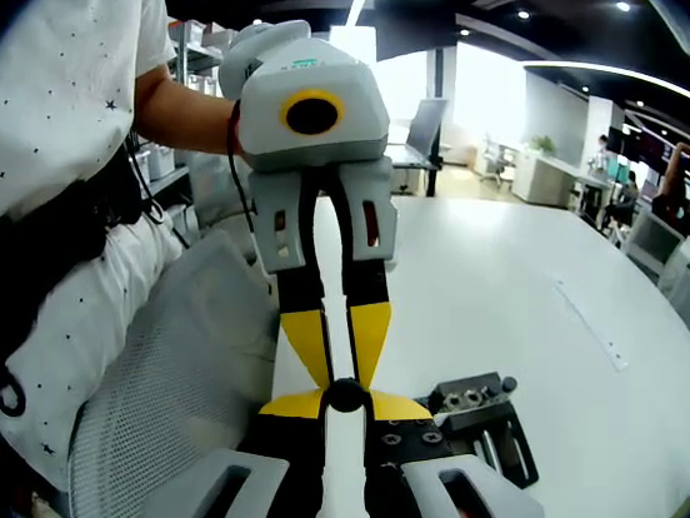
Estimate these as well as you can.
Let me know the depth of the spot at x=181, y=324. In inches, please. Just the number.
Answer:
10.0
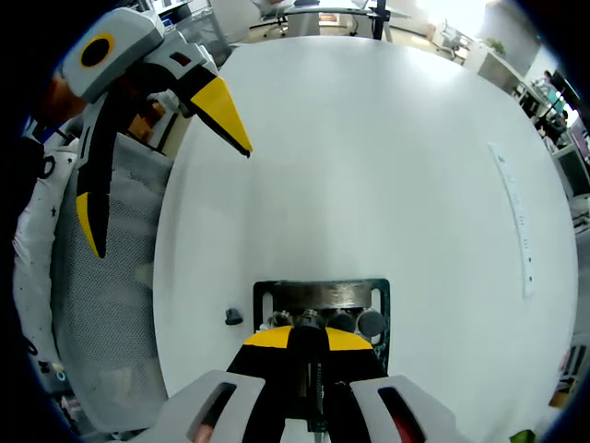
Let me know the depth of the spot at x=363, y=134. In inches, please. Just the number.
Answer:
9.3
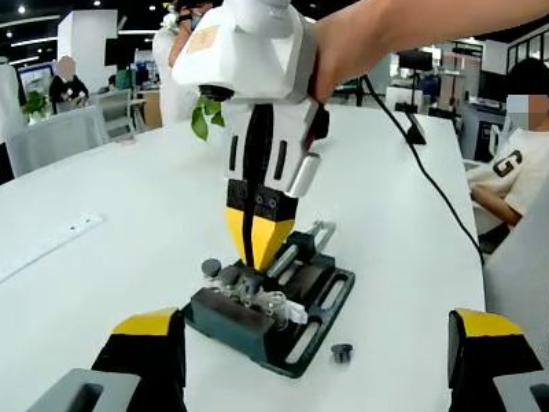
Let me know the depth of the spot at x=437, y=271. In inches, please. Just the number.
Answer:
12.6
